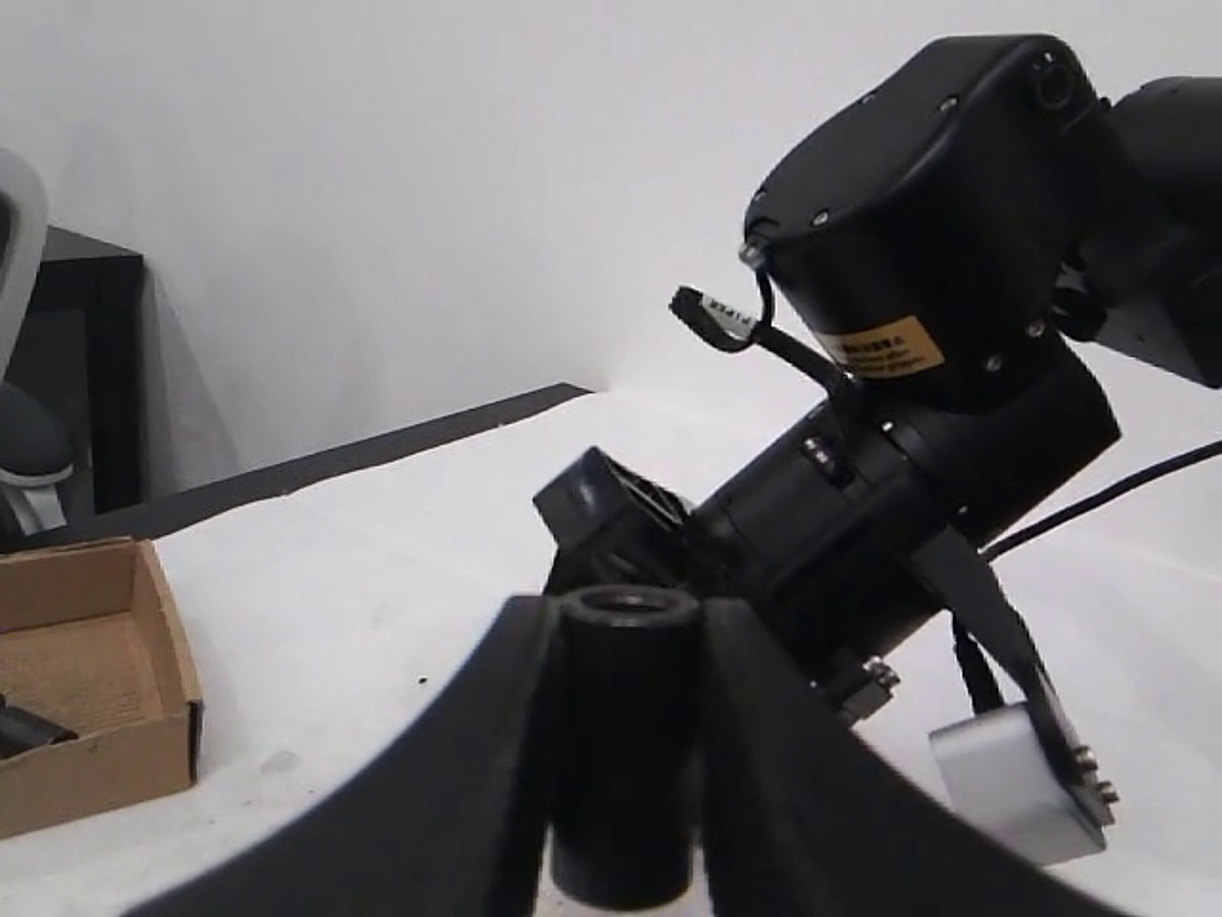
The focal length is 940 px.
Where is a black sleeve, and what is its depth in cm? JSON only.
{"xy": [621, 765], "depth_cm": 10.5}
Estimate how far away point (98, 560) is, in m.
0.49
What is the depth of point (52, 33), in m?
1.36
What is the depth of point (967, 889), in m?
0.06
